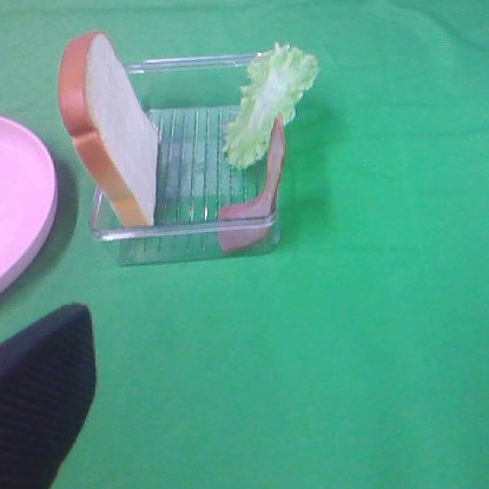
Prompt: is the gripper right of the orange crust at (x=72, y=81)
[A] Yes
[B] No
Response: [A]

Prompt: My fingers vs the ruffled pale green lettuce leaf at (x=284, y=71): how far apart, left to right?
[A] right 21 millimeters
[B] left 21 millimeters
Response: [B]

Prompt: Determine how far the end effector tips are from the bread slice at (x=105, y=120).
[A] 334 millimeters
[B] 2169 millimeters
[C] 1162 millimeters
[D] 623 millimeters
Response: [A]

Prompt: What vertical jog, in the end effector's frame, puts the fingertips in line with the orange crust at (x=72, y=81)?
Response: up 6 millimeters

